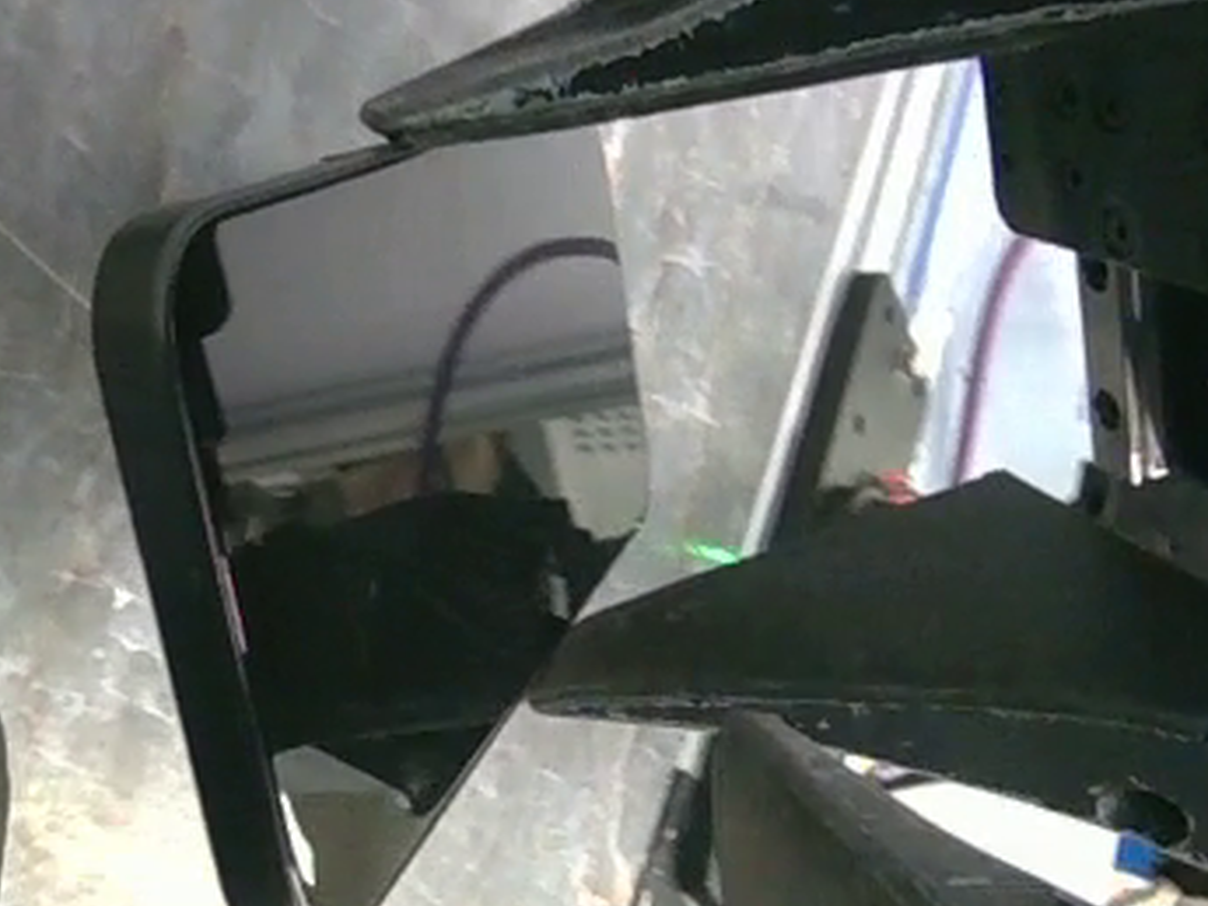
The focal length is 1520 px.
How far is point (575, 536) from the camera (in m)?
0.21
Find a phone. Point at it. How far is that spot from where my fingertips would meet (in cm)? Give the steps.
Where the fingertips would meet: pixel (361, 740), depth ~ 14.9 cm
Phone: pixel (362, 337), depth ~ 15.6 cm
Ahead = object depth - fingertip depth = 15.6 - 14.9 = 0.7 cm
Right of the fingertips ~ 0.0 cm
Down from the fingertips ~ -4.0 cm
Total distance = sqrt(ahead**2 + right**2 + down**2) = sqrt(0.7**2 + 0.0**2 + (-4.0)**2) = 4.1 cm
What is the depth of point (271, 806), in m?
0.13
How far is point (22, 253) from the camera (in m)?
0.20
